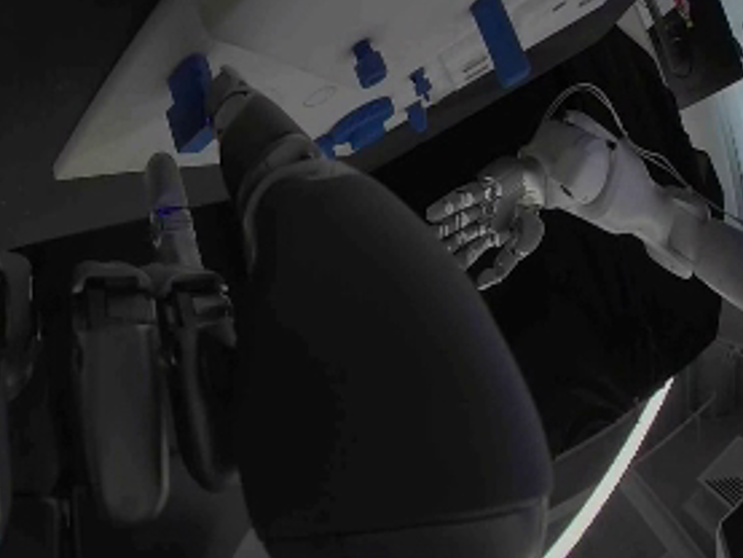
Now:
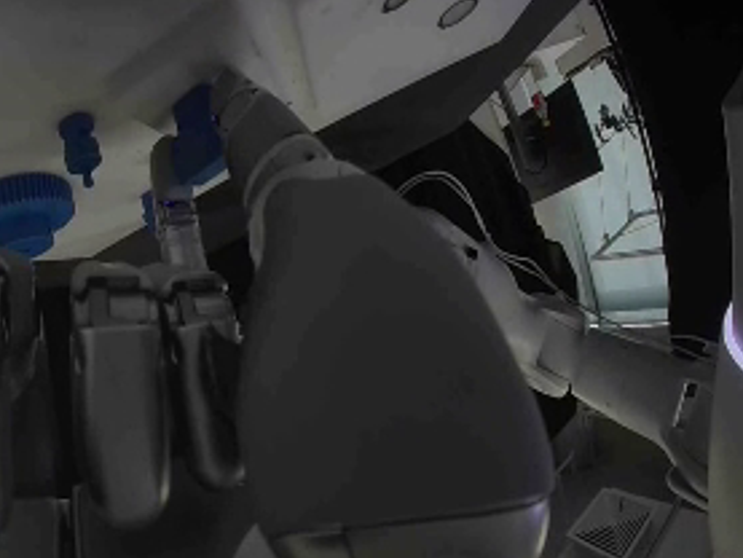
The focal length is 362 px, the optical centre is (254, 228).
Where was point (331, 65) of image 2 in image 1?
[522, 29]
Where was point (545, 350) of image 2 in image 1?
[674, 232]
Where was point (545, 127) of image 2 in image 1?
[689, 28]
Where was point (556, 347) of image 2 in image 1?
[682, 231]
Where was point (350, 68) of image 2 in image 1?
[530, 28]
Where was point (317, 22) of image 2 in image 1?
[522, 17]
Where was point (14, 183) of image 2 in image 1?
[378, 97]
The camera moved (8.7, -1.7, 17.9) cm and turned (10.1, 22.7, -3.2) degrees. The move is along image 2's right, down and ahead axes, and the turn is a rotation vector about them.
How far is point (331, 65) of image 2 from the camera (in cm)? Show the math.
Match in image 1: (522, 29)
Lens distortion: too large to triangulate
Depth ≈ 16.1 cm
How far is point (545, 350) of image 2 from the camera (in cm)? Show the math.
Match in image 1: (674, 232)
Lens distortion: too large to triangulate
Depth ≈ 38.8 cm
